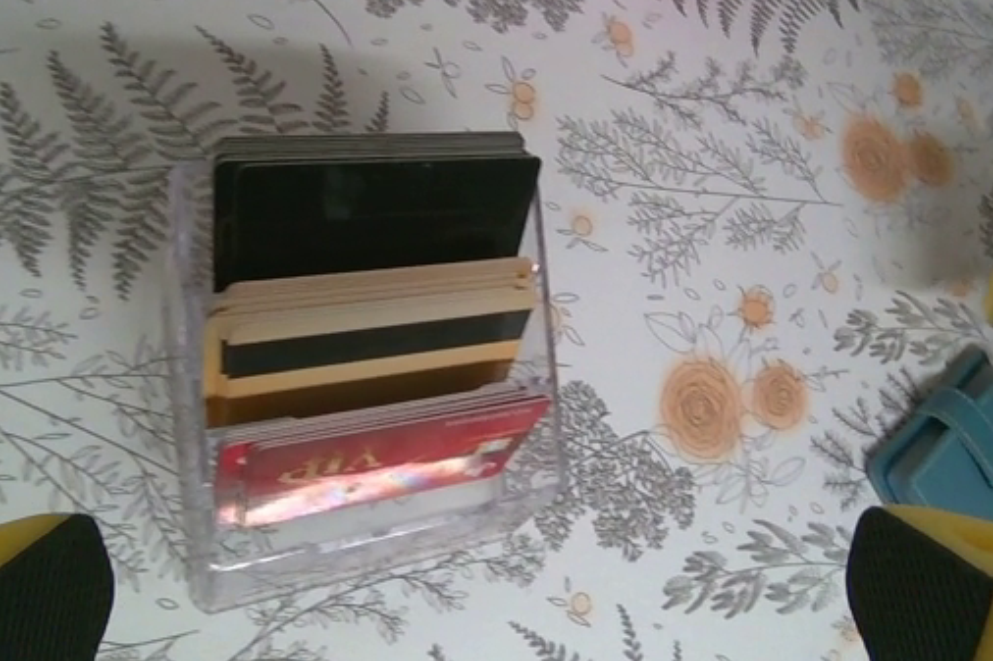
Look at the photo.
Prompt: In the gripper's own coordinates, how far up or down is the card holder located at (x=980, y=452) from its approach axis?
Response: 5.8 inches down

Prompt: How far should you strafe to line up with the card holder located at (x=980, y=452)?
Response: 8.9 inches right

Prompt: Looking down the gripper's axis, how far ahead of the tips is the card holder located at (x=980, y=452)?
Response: 7.7 inches

